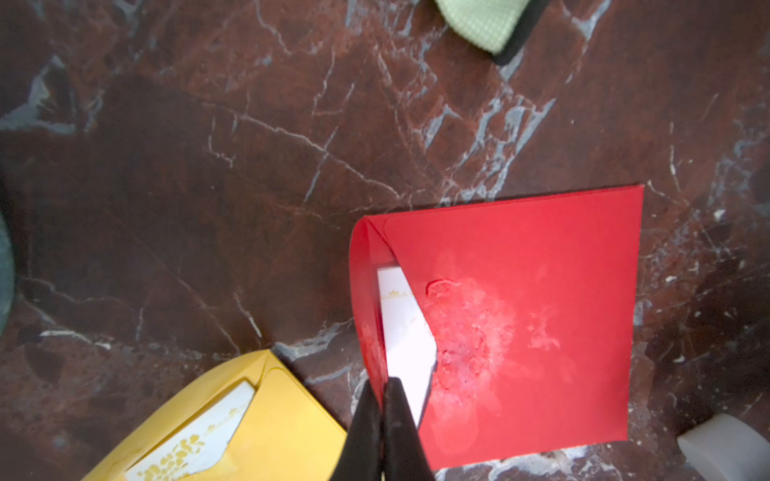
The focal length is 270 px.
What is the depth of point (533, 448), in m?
0.127
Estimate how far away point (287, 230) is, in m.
0.106
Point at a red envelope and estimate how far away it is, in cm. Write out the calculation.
Position in the image: (519, 271)
Endpoints: (492, 202), (521, 454)
Size in the image = √((521 - 492)² + (454 - 202)²) = 254 px
Real size ≈ 11.2 cm
Depth = focal length × real size / size in the image = 270 × 11.2 / 254 = 11.9 cm
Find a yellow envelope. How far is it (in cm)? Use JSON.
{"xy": [287, 439], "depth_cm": 12.0}
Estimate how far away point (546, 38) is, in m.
0.096
